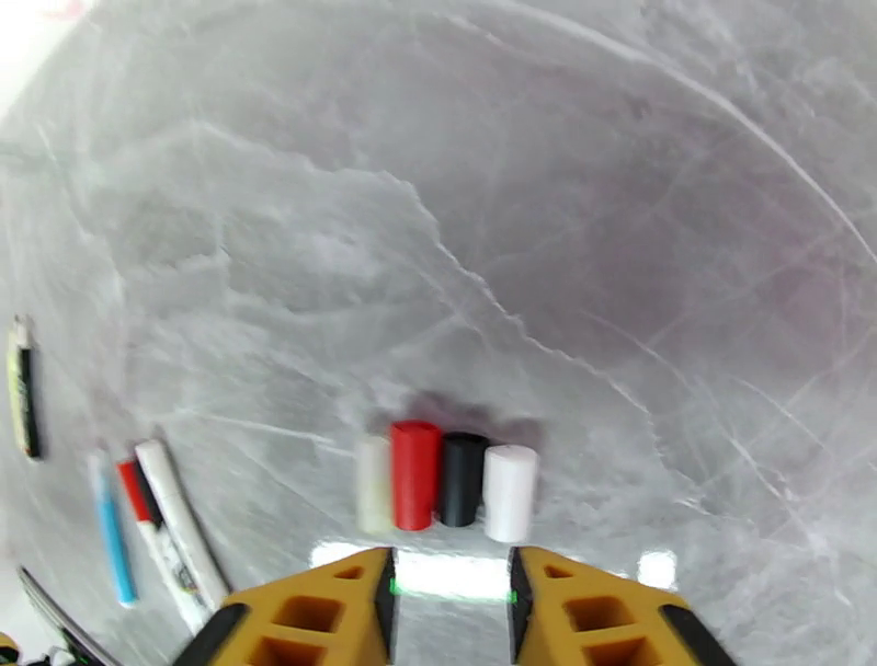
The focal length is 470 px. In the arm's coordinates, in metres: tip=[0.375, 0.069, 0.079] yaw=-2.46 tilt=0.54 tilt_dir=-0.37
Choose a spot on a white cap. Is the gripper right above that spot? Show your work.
White cap: at (510, 466)
Spot straight below the gripper: (508, 484)
Error right in the picture ≈ 0.001 m
Error up in the picture ≈ 0.007 m
Picture right, in the arm's axes = (cos(yaw), sin(yaw)) = (cos(-2.46), sin(-2.46)) = (-0.777, -0.630)
Picture up, in the arm's axes = (-sin(yaw), cos(yaw)) = (0.630, -0.777)
Move = error right × picture right + error up × picture up = 0.001 × (-0.777, -0.630) + 0.007 × (0.630, -0.777) = (0.004, -0.006) m
Goal = tip + move = (0.375, 0.069) + (0.004, -0.006) = (0.379, 0.063) m
Distance to move = √(0.004² + (-0.006)²) = 0.007 m
Lined up (within 0.02 m)? 0.007 < 0.02, so yes
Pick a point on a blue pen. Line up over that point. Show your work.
Blue pen: at (99, 466)
Spot straight below the gripper: (508, 484)
Error right in the picture ≈ -0.266 m
Error up in the picture ≈ -0.037 m (as if seen from straight overhead; perspective puts the point's pixel above the landing spot)
Picture right, in the arm's axes = (cos(yaw), sin(yaw)) = (cos(-2.46), sin(-2.46)) = (-0.777, -0.630)
Picture up, in the arm's axes = (-sin(yaw), cos(yaw)) = (0.630, -0.777)
Move = error right × picture right + error up × picture up = -0.266 × (-0.777, -0.630) + (-0.037) × (0.630, -0.777) = (0.183, 0.196) m
Goal = tip + move = (0.375, 0.069) + (0.183, 0.196) = (0.558, 0.265) m
Distance to move = √(0.183² + 0.196²) = 0.268 m
Lined up before the move (within 0.02 m)? 0.268 ≥ 0.02, so no
